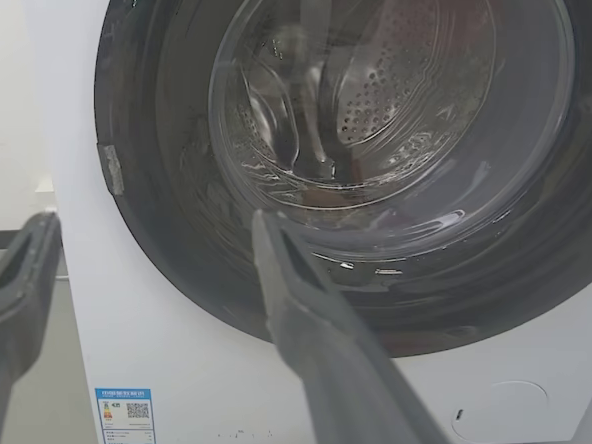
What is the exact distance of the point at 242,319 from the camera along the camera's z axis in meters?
0.507

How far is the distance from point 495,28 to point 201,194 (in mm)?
297

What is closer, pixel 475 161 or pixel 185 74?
pixel 185 74

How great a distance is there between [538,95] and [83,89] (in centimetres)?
40.3

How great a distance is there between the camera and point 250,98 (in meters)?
0.484

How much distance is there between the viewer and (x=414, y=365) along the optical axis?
0.628 m

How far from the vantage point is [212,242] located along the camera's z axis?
1.546ft

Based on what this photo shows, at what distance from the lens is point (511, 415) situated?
2.291ft

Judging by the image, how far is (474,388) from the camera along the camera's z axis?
663 mm

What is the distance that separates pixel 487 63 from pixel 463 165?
0.327 ft

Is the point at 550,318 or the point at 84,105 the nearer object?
the point at 84,105

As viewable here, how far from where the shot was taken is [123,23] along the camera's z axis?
0.364 metres

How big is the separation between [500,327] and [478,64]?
0.255 m

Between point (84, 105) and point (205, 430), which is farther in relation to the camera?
point (205, 430)

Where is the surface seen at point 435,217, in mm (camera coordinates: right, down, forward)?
(135, -6, 539)

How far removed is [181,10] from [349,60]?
0.183 m

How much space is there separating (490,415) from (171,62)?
587 millimetres

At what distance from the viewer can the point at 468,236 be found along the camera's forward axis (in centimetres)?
52.6

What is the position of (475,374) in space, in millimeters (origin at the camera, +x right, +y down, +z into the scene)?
(204, 178, 650)

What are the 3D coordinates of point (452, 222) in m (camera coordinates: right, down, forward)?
(0.149, -0.001, 0.533)

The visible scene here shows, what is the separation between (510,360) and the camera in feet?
2.124
